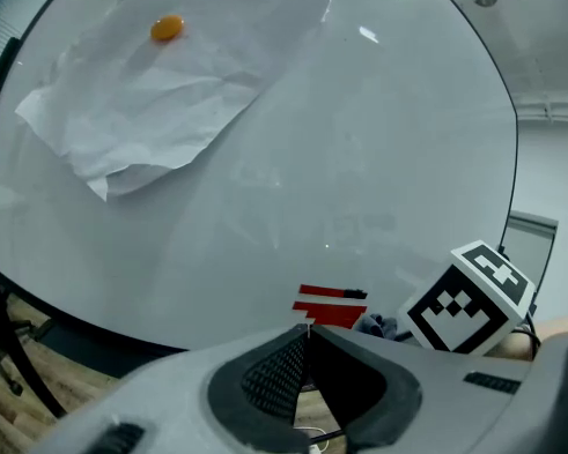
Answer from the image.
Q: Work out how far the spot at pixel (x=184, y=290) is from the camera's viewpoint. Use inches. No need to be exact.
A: about 6 inches
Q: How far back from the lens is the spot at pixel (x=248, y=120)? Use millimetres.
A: about 130 millimetres
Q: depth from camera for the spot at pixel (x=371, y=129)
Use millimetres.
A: about 157 millimetres
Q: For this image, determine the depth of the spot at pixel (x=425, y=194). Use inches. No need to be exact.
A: about 8 inches
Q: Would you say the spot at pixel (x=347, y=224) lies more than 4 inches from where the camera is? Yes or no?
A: yes
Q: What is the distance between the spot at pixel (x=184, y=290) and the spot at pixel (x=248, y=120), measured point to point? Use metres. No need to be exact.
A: about 0.15 metres
